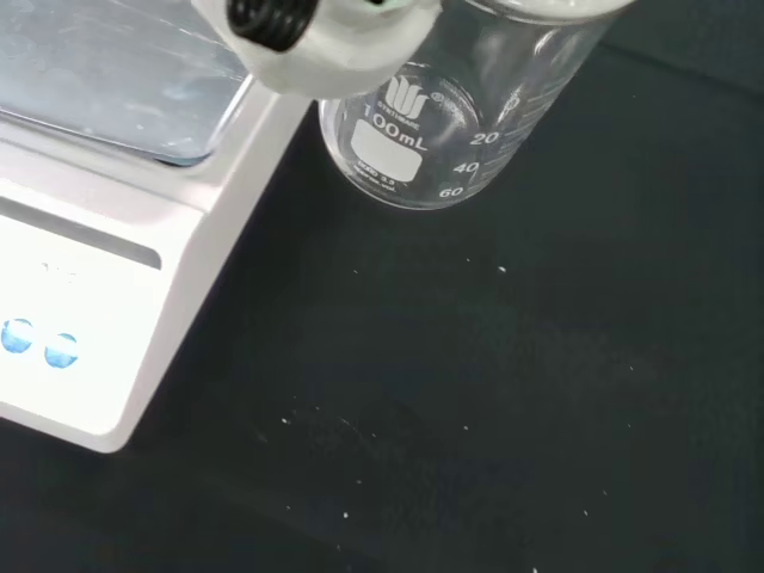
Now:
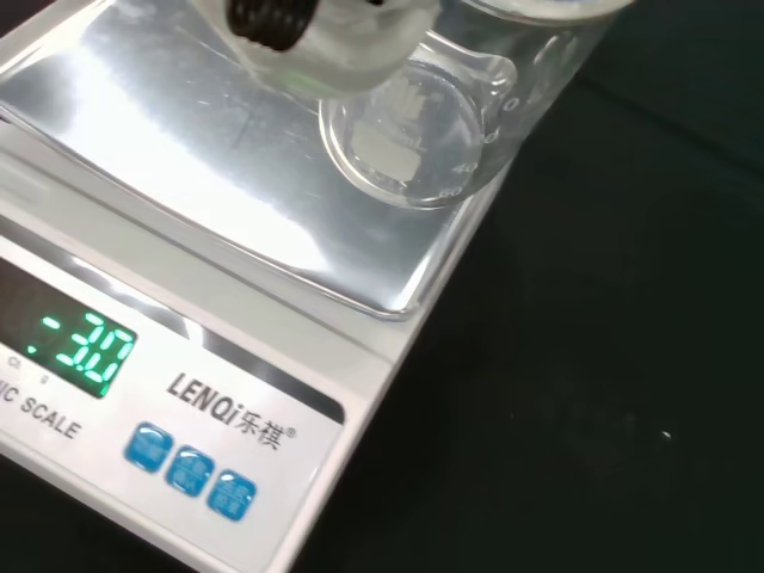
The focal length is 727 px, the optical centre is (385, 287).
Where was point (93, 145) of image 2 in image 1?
out of view
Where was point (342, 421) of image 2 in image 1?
[159, 267]
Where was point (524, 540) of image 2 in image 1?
[370, 375]
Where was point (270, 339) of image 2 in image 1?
[77, 201]
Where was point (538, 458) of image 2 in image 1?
[380, 306]
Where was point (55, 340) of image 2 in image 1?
out of view
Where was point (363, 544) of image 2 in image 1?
[214, 397]
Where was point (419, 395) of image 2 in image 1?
[261, 265]
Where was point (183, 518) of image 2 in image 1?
[12, 376]
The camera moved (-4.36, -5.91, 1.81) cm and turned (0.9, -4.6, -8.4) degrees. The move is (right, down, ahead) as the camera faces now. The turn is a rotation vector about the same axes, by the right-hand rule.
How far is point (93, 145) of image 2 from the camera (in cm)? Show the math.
In image 1: out of view, so can't triangulate
Estimated depth: about 26.3 cm
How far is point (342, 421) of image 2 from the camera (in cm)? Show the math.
In image 1: (159, 267)
Lens distortion: small
Corrected for the turn = (159, 267) rotated by (-0.9, 4.6, 8.4) degrees = (226, 251)
Disparity in y = 251 - 421 = -170 px
Pixels from centre = 251 - 287 = -36 px
Depth = (focal length * move down - pixels from centre * move ahead) / disparity = (727 * (-5.91) - (-36) * 1.81) / (-170) = (-4296.57 - (-65.16)) / (-170) = -4231.41 / (-170) = 24.9 cm
